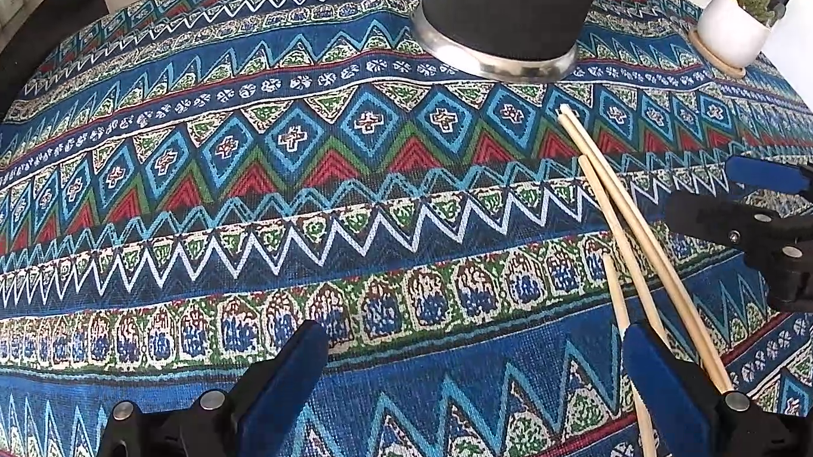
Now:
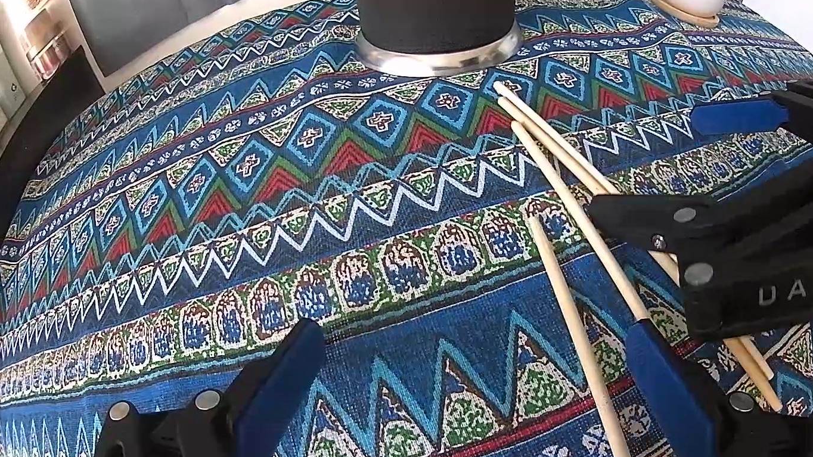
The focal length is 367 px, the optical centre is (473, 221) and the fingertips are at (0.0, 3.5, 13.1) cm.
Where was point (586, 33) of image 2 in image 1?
[634, 64]
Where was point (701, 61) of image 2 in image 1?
[730, 118]
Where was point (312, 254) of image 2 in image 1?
[378, 261]
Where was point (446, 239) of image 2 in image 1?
[514, 268]
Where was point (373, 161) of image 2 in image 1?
[440, 166]
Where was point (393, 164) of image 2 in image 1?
[460, 174]
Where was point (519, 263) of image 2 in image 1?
[575, 297]
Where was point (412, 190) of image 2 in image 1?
[480, 207]
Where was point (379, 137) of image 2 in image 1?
[445, 139]
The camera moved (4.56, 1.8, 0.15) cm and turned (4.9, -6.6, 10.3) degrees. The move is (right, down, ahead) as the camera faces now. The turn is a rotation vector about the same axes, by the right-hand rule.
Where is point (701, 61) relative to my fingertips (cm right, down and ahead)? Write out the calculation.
Same point in image 1: (730, 118)
Lens distortion: too large to triangulate
Estimated depth: about 21.5 cm
Right of the camera: about 16.9 cm
Down from the camera: about -11.9 cm
Offset = (right, down, depth) - fingertips = (16.9, -11.9, 21.5) - (0.0, 3.5, 13.1) = (16.9, -15.4, 8.4) cm
Between the fingers? no
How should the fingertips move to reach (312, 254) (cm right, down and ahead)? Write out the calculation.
Same point in image 1: (378, 261)
Lens distortion: small
Corrected for the turn = (378, 261) rotated by (-4.9, 6.6, -10.3) degrees = (432, 304)
Parallax in x = 432 - 312 = 120 px
Pixels from centre = 432 - 473 = -41 px
Depth = (focal length * move right - pixels from centre * move ahead) / parallax = (367 * 4.56 - (-41) * 0.15) / 120 = (1673.52 - (-6.15)) / 120 = 1679.67 / 120 = 14.0 cm
Right of the camera: about -6.6 cm
Down from the camera: about 1.3 cm
Offset = (right, down, depth) - fingertips = (-6.6, 1.3, 14.0) - (0.0, 3.5, 13.1) = (-6.6, -2.2, 0.9) cm
Between the fingers? no
